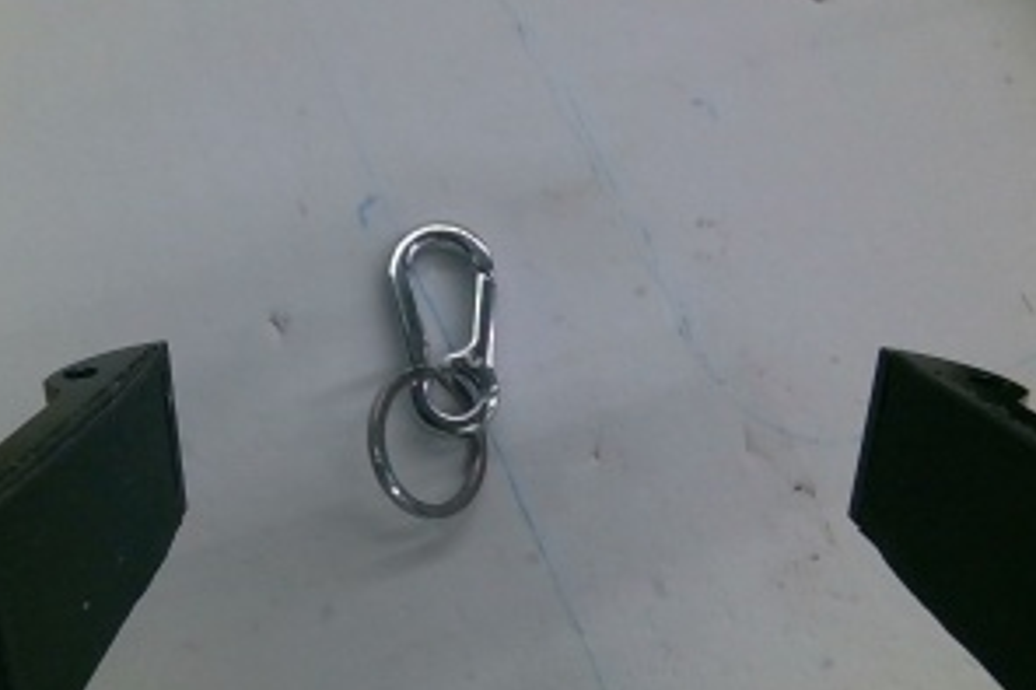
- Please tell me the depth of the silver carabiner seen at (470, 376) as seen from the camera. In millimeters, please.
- About 169 mm.
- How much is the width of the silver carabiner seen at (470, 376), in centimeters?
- About 2.0 cm.
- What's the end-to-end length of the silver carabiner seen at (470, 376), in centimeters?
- About 5.0 cm.
